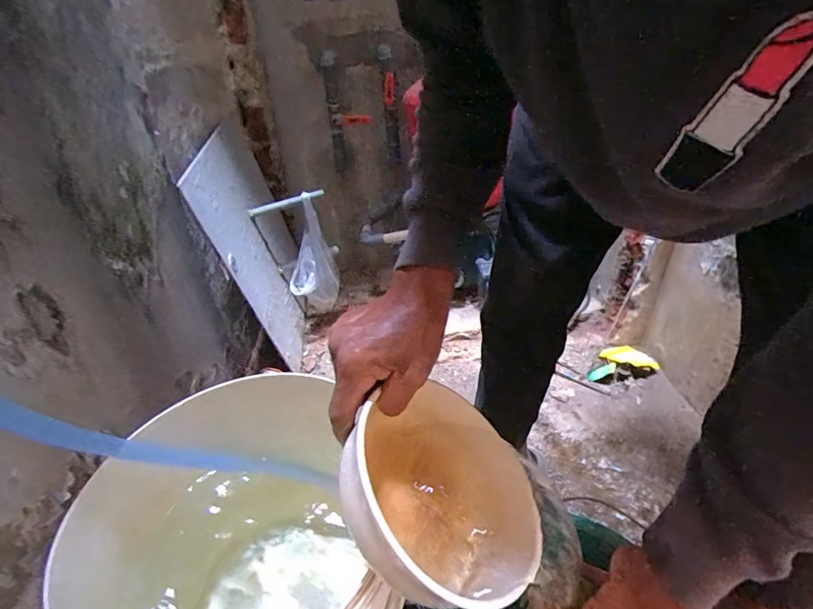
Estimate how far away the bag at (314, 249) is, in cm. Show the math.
Endpoints: (309, 196), (296, 297)
True span ~ 25.8 cm
Span in pixels = sqrt((309 - 296)**2 + (297 - 196)**2) = 102 px
Focal length ~ 420 px
Distance from the camera = focal length * true span / span in pixels = 420 * 25.8 / 102 = 106.2 cm
